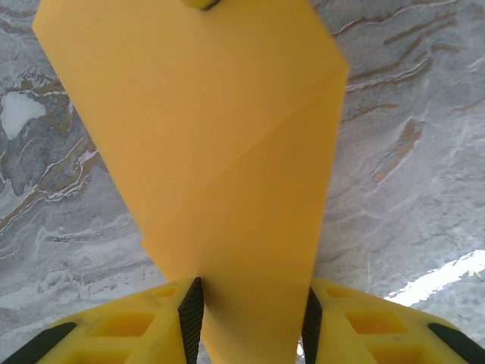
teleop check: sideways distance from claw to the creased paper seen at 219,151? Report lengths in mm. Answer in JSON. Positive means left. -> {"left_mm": 10}
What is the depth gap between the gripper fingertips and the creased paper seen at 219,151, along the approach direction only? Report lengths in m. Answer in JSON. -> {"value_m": 0.024}
